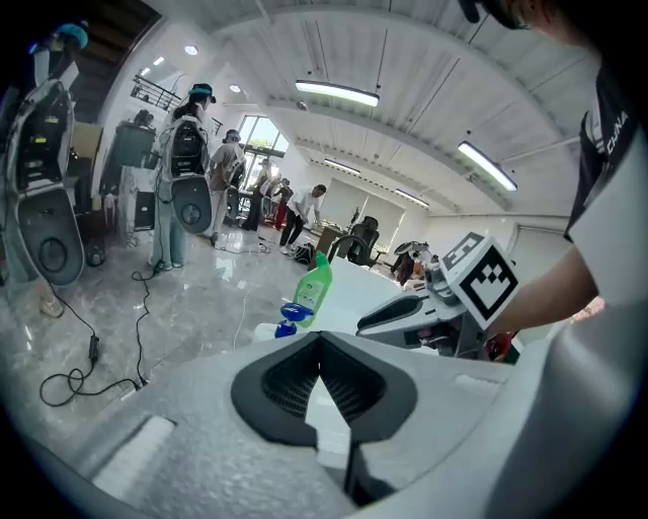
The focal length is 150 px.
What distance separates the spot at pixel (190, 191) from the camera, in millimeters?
918
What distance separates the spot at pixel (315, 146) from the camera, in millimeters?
4222
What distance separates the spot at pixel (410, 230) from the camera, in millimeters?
4952
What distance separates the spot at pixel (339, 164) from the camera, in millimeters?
4549
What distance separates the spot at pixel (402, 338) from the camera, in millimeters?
138
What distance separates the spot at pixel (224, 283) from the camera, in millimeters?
1350
